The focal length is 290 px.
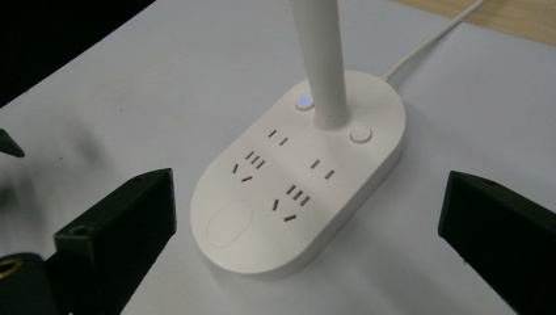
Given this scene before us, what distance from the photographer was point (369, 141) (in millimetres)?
192

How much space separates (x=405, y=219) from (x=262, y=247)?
9.6 centimetres

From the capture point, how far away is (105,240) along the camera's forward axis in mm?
61

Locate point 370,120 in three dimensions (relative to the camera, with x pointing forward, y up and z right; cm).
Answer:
(19.9, 2.6, 6.5)

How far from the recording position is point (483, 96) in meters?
0.219

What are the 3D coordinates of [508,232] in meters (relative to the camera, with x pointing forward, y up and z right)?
(0.070, -0.019, 0.057)

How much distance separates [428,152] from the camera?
8.18 inches

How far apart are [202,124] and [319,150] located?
0.139 meters

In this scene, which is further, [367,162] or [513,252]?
[367,162]

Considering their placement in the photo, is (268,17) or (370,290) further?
(268,17)

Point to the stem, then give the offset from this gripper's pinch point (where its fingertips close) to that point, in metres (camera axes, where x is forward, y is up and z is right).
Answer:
(321, 59), offset (0.041, 0.059, 0.015)

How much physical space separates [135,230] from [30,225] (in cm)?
29.9

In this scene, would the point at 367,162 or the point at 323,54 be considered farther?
the point at 367,162

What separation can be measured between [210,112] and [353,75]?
5.75 inches

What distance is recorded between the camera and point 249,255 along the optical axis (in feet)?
0.571

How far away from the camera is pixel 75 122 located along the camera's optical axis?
346 millimetres

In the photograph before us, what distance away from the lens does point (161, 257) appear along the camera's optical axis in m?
0.223

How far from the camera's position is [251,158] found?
0.211 metres
